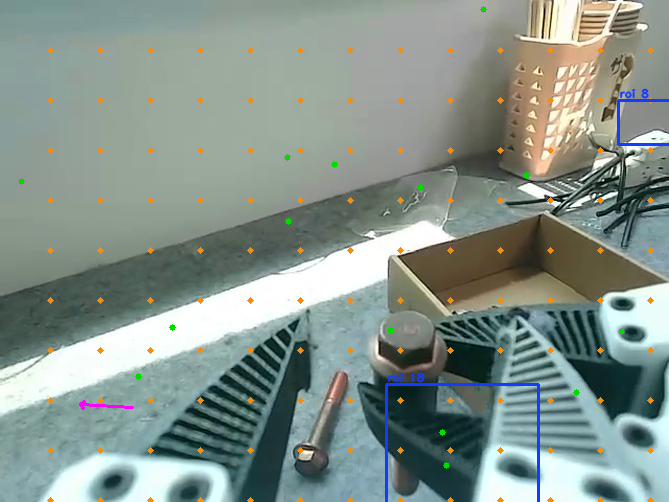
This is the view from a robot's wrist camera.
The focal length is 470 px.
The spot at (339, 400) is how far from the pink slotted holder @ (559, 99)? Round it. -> 42cm.
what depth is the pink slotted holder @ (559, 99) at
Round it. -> 52cm.
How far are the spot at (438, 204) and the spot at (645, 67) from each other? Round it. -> 47cm.
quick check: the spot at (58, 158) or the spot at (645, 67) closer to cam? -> The spot at (58, 158).
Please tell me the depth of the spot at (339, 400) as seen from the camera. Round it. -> 30cm.
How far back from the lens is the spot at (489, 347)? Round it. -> 14cm.
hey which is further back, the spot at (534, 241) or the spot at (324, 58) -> The spot at (324, 58).
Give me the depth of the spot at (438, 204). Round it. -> 50cm.
